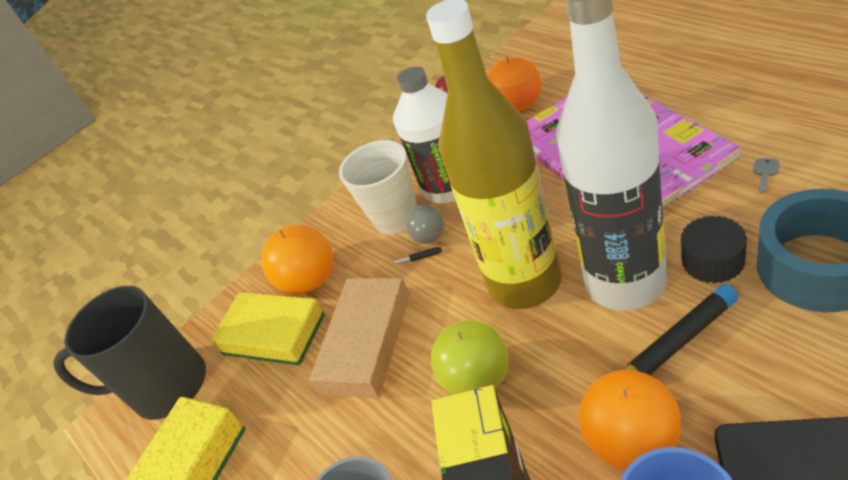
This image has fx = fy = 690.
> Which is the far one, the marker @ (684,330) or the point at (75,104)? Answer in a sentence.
In terms of distance to the camera, between the marker @ (684,330) and the point at (75,104) the larger belongs to the point at (75,104).
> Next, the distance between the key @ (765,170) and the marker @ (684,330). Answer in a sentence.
As the crow flies, the key @ (765,170) to the marker @ (684,330) is 22.5 cm.
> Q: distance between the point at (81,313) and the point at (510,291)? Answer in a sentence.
The direct distance between the point at (81,313) and the point at (510,291) works out to 42.0 cm.
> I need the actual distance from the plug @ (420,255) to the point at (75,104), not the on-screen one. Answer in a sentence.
The Euclidean distance from the plug @ (420,255) to the point at (75,104) measures 244.1 cm.
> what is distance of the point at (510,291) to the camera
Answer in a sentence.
The distance from the camera to the point at (510,291) is 65.8 cm.
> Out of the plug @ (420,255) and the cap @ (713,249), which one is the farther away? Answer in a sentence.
Of the plug @ (420,255) and the cap @ (713,249), the camera is farther from the plug.
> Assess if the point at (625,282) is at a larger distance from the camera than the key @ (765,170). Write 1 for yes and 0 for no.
0
